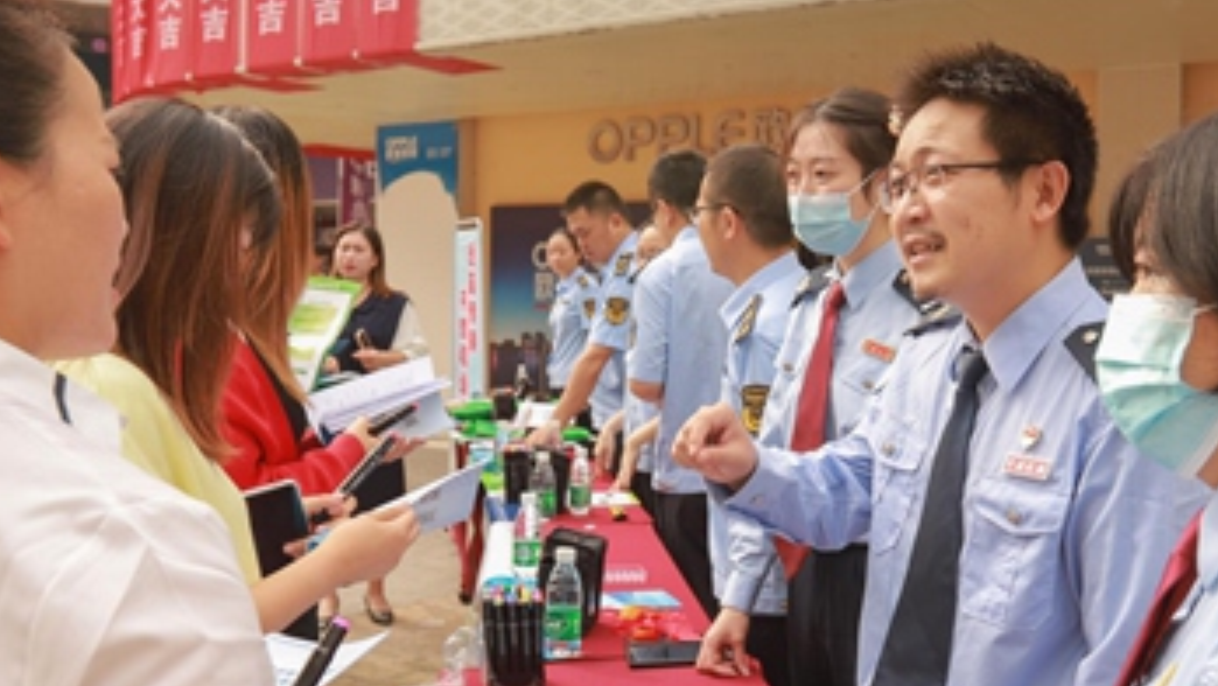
Let me know the depth of the black trousers at <831, 673>.
A: 1.96 meters B: 3.76 meters
A: 1.96 meters
How far off is the eyeglasses at <929, 180> from the blue surgical mask at <1160, 383>?
A: 0.28 meters B: 0.56 meters
B: 0.56 meters
Is the eyeglasses at <929, 180> at a shallower depth than the blue surgical mask at <1160, 383>?
A: No B: Yes
A: No
Next, the distance between the black trousers at <831, 673> and the woman wearing face mask at <834, 404>.
A: 0.20 meters B: 0.38 meters
B: 0.38 meters
Quick one: point <1142, 390> or the woman wearing face mask at <834, 404>, which is farther out from the camera?
A: point <1142, 390> B: the woman wearing face mask at <834, 404>
B: the woman wearing face mask at <834, 404>
